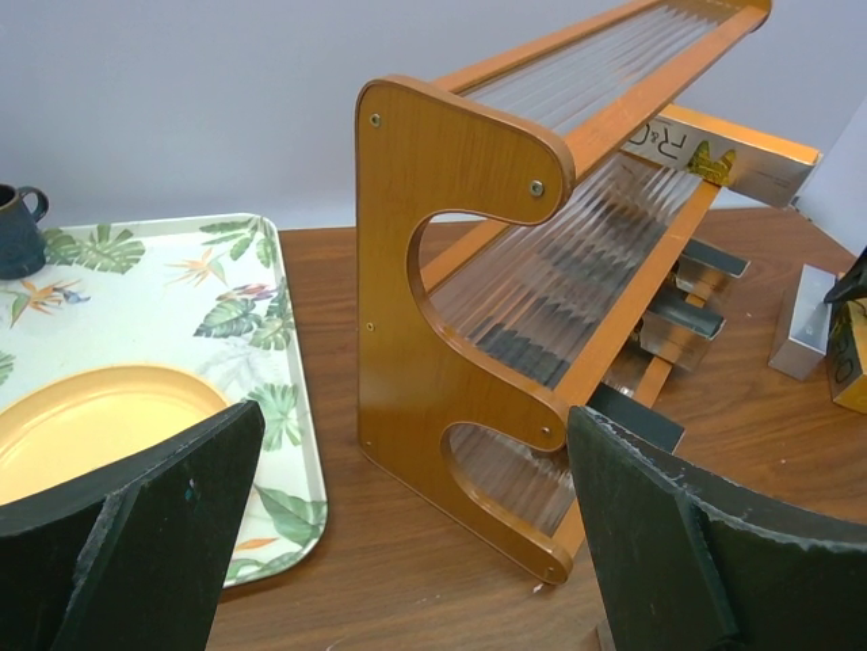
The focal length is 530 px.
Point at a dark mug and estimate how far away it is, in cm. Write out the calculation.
Location: (16, 231)
Endpoints: (24, 186), (24, 278)
Size in the image = 278 - 186 = 92 px
Physical size ≈ 9.5 cm
Depth = focal length * physical size / size in the image = 530 * 9.5 / 92 = 54.7 cm
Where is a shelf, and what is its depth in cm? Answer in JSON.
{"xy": [447, 271], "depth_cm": 38.2}
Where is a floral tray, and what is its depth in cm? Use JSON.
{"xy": [203, 285], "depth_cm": 56.7}
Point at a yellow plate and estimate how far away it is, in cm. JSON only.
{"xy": [95, 421], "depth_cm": 42.6}
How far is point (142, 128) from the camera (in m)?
0.58
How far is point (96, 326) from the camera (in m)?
0.51
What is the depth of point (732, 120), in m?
0.75
